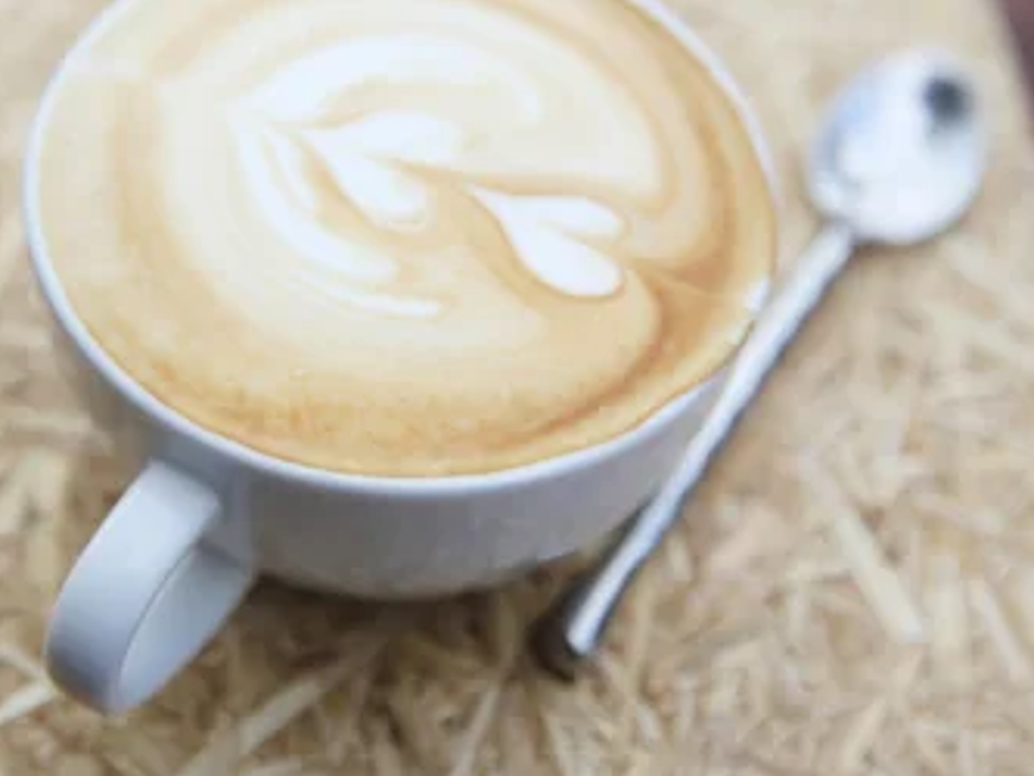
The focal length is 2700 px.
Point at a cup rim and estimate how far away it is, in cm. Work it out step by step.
Pixel: (305, 470)
Edges: (32, 259), (771, 159)
Size in pixels = sqrt((771 - 32)^2 + (259 - 159)^2) = 746 px
True size: about 10.0 cm
Depth = focal length * true size / size in pixels = 2700 * 10.0 / 746 = 36.2 cm
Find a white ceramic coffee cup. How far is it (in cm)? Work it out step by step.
Pixel: (293, 504)
Edges: (51, 659), (752, 125)
Size in pixels = sqrt((752 - 51)^2 + (659 - 125)^2) = 881 px
True size: about 11.9 cm
Depth = focal length * true size / size in pixels = 2700 * 11.9 / 881 = 36.5 cm
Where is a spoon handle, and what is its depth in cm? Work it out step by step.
Pixel: (672, 495)
Edges: (551, 668), (846, 228)
Size in pixels = sqrt((846 - 551)^2 + (668 - 228)^2) = 530 px
True size: about 8.2 cm
Depth = focal length * true size / size in pixels = 2700 * 8.2 / 530 = 41.8 cm
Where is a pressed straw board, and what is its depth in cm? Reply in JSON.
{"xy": [426, 752], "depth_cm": 40.1}
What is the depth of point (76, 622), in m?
0.355
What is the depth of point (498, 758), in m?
0.401
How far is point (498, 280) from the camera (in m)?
0.381
